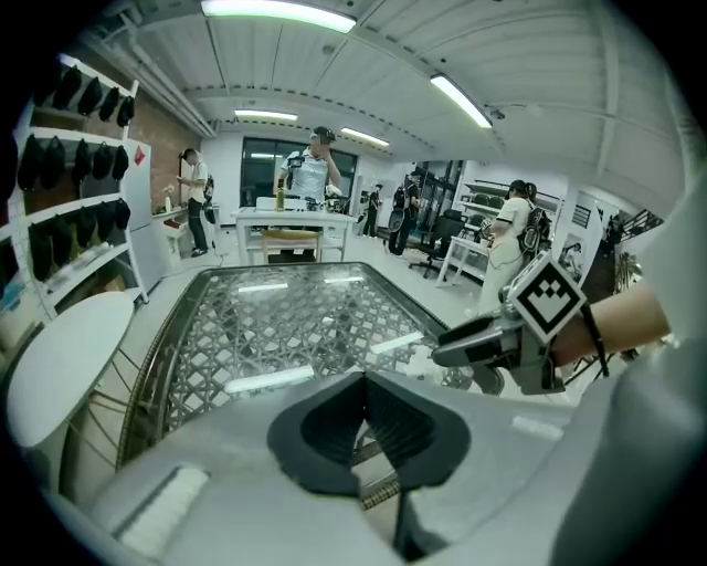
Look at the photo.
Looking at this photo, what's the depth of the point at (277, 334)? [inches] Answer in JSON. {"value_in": 11.9}
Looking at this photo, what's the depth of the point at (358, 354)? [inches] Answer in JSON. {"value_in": 11.8}
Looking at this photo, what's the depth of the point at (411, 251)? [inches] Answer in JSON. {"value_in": 159.1}
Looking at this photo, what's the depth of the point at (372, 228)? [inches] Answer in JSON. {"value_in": 181.3}
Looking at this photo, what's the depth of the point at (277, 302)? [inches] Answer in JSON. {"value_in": 15.3}
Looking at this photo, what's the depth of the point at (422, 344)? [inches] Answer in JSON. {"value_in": 13.6}
